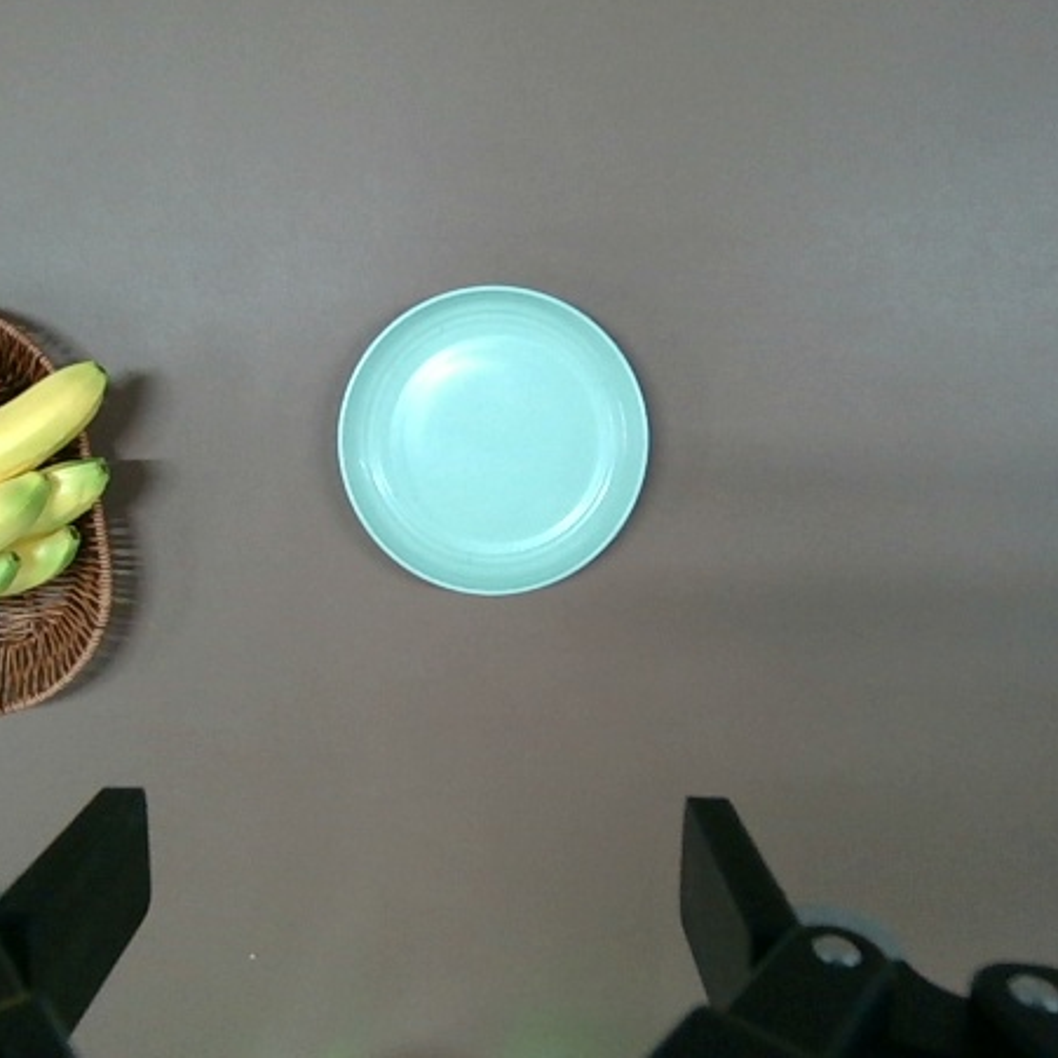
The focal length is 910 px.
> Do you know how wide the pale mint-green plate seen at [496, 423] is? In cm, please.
19.9 cm
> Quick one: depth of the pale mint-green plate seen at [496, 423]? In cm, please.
60.1 cm
